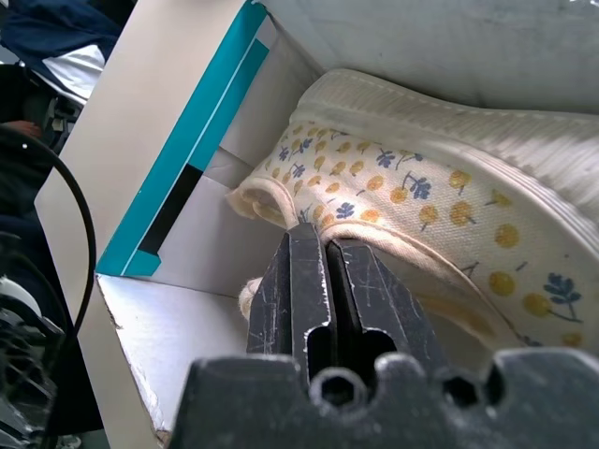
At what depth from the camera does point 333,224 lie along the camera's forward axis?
0.103m

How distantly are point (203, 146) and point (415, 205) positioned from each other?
0.100 m

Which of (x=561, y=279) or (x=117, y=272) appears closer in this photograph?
(x=561, y=279)

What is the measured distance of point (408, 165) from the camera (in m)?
0.106

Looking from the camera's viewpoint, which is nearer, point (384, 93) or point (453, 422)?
point (453, 422)

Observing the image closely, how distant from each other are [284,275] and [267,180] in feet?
0.240

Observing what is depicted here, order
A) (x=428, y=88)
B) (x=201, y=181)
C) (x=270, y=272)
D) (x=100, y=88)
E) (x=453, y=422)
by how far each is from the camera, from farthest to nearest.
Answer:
(x=100, y=88), (x=201, y=181), (x=428, y=88), (x=270, y=272), (x=453, y=422)

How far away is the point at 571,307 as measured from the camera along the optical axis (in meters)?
0.082

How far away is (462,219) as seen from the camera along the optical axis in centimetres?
9.4

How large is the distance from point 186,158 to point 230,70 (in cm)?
4.2

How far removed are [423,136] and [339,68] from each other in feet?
0.198

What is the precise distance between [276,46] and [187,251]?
0.103 meters

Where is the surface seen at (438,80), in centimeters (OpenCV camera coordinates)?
(4.7, -4.6, 11.9)

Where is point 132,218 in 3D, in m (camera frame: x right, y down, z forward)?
(-0.067, -0.002, 0.153)

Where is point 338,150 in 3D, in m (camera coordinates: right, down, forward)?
(0.015, -0.025, 0.128)

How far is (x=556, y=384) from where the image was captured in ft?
0.150

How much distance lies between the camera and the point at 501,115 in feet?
0.326

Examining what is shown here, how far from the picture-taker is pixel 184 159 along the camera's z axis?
0.523ft

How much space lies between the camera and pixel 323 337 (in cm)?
6.1

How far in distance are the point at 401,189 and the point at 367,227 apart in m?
0.015

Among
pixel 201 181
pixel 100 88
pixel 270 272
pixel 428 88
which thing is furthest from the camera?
pixel 100 88

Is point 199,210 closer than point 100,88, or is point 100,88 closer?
point 199,210

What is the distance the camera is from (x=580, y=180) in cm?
8.1
